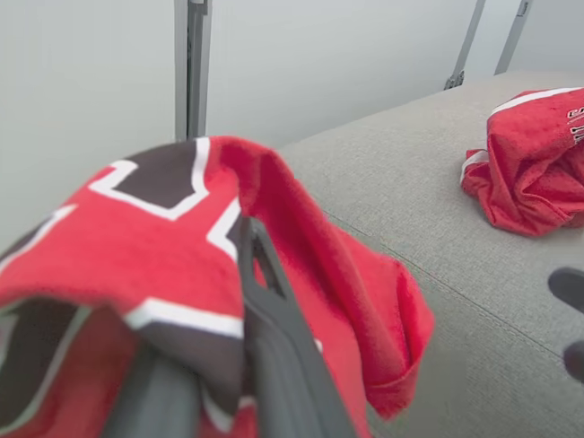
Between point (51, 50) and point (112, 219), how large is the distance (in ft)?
1.993

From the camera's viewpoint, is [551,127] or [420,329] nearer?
[420,329]

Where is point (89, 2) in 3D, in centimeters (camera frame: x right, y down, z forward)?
(-27.6, -29.9, 55.7)

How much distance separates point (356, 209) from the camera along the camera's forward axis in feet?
1.672

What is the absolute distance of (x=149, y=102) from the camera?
2.328 feet

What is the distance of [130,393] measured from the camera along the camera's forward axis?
0.200ft

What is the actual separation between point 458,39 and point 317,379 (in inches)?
63.54

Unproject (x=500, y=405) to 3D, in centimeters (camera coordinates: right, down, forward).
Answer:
(17.8, 16.0, 40.0)

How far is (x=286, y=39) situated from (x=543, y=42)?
0.931 meters

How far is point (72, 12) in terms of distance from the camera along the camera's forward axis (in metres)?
0.546

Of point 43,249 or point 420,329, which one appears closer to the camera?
point 43,249

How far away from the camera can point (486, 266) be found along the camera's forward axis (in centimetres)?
43.9

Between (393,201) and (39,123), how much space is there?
49.5cm

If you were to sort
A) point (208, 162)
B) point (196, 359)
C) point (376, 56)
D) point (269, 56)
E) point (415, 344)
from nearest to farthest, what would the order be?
point (196, 359)
point (208, 162)
point (415, 344)
point (269, 56)
point (376, 56)

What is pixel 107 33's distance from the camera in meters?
0.597

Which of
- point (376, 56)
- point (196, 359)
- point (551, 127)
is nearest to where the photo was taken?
point (196, 359)

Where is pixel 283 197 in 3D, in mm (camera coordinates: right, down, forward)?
(-2, -5, 106)

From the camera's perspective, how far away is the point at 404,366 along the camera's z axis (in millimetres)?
156

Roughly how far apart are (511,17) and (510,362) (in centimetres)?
136.5

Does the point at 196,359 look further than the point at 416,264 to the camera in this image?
No

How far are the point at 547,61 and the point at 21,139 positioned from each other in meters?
1.464

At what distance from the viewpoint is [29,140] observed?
1.911 ft

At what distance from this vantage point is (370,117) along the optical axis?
748mm
